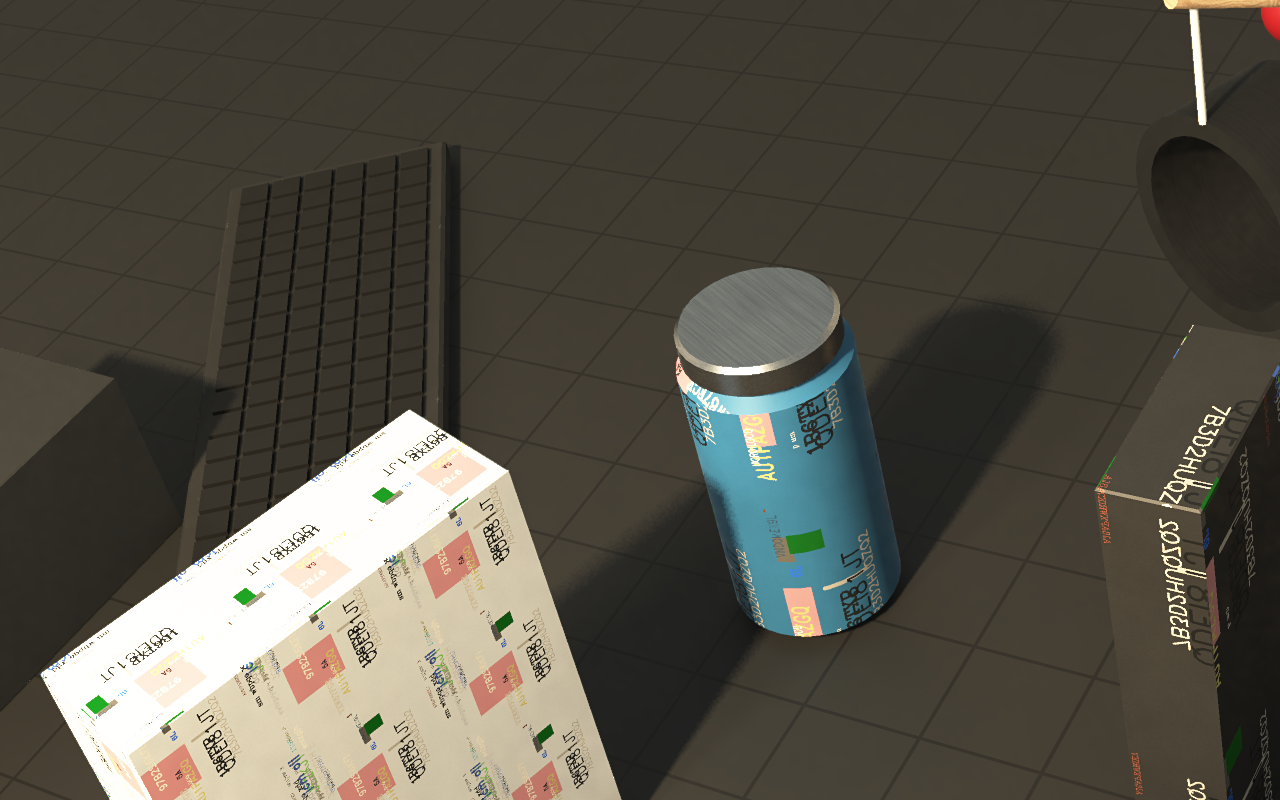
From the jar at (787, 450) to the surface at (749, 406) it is 26 millimetres.
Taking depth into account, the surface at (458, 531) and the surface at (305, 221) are 529 millimetres apart.
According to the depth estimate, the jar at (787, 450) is 916 millimetres from the camera.
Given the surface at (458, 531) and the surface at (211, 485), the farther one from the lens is the surface at (211, 485).
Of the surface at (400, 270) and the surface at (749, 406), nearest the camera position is the surface at (749, 406).
